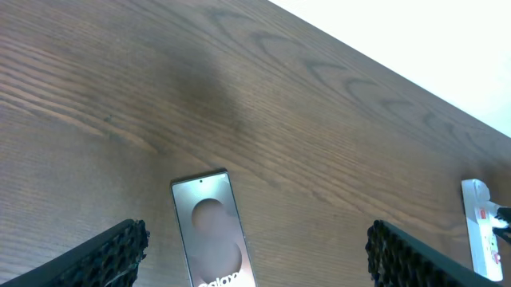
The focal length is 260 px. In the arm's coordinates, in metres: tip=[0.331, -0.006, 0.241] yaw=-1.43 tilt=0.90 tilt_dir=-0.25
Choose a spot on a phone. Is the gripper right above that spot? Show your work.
Phone: pixel (217, 256)
Where the gripper would land: (165, 236)
Offset right in the image ~ 0.064 m
Offset up in the image ~ -0.022 m
Image right, in the arm's axes = (cos(yaw), sin(yaw)) = (cos(-1.43), sin(-1.43)) = (0.140, -0.990)
Image up, in the arm's axes = (-sin(yaw), cos(yaw)) = (0.990, 0.140)
Move = offset right * image right + offset up * image up = 0.064 * (0.140, -0.990) + (-0.022) * (0.990, 0.140) = (-0.013, -0.066) m
Target = tip + move = (0.331, -0.006) + (-0.013, -0.066) = (0.318, -0.072) m
Distance to move = sqrt((-0.013)**2 + (-0.066)**2) = 0.067 m
Lined up (within 0.02 m)? 0.067 >= 0.02, so no
